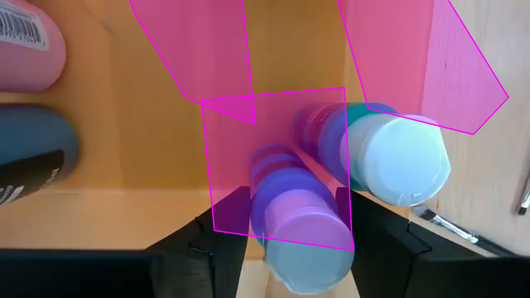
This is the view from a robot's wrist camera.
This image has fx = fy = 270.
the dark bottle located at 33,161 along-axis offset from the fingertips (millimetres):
18
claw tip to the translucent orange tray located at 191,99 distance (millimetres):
92
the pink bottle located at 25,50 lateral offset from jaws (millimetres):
121 left
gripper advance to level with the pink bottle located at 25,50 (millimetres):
33
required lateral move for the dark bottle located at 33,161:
left
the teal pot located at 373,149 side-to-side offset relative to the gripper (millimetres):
18 right
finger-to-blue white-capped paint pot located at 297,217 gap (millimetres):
36
